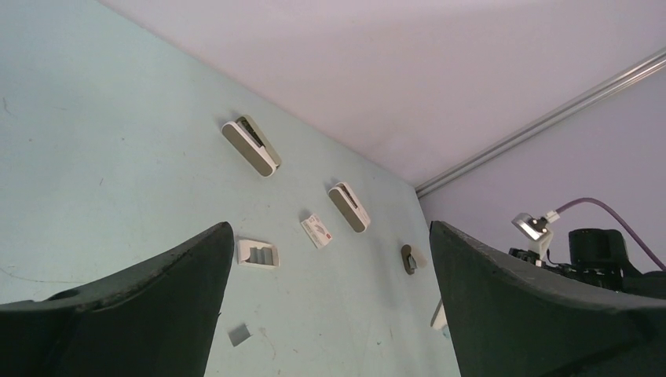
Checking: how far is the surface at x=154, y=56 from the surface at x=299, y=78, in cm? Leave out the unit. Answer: 24.6
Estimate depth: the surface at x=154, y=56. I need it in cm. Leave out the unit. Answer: 49.8
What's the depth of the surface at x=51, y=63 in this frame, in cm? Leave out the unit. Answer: 37.9
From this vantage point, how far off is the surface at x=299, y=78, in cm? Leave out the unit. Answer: 63.9
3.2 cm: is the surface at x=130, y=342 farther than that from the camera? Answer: yes
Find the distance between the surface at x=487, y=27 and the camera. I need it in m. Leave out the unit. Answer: 0.618
